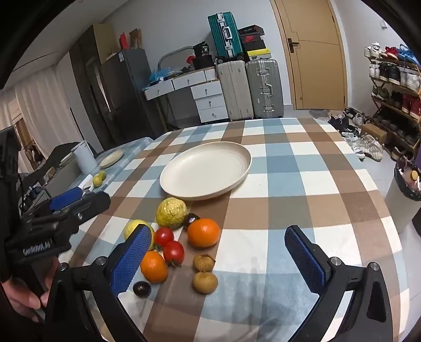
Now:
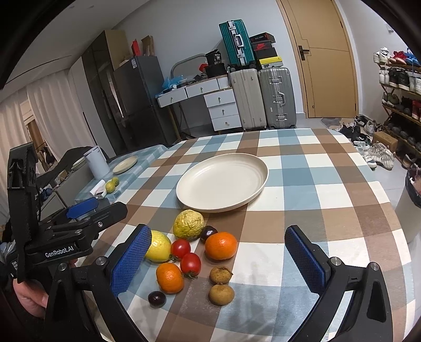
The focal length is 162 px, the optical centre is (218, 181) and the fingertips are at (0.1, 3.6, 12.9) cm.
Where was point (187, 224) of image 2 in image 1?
[169, 212]
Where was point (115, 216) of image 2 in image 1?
[97, 207]
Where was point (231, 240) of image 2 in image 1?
[213, 226]
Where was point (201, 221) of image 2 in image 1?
[184, 208]
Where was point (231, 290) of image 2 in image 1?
[214, 278]
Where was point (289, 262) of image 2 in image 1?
[274, 249]
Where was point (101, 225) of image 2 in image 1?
[81, 217]
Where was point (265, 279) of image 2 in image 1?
[250, 266]
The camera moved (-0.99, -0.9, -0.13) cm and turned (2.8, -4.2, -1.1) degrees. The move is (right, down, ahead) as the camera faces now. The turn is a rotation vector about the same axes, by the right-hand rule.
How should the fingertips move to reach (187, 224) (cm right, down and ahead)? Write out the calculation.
In image 1: (169, 212)
Lens distortion: small
Without the rotation = (169, 212) rotated by (-2.8, 4.2, 1.1) degrees = (181, 219)
Parallax in x = 181 - 187 = -6 px, too small to triangulate
Estimated depth: about 23.3 cm
Right of the camera: about -4.6 cm
Down from the camera: about 6.4 cm
Offset = (right, down, depth) - fingertips = (-4.6, 6.4, 23.3) - (0.1, 3.6, 12.9) = (-4.7, 2.8, 10.4) cm
Would the fingertips close on that exact spot? no
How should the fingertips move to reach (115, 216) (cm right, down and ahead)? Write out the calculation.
In image 1: (97, 207)
Lens distortion: too large to triangulate
Estimated depth: about 14.3 cm
Right of the camera: about -10.9 cm
Down from the camera: about 3.6 cm
Offset = (right, down, depth) - fingertips = (-10.9, 3.6, 14.3) - (0.1, 3.6, 12.9) = (-11.0, 0.0, 1.4) cm
Would the fingertips close on that exact spot? no
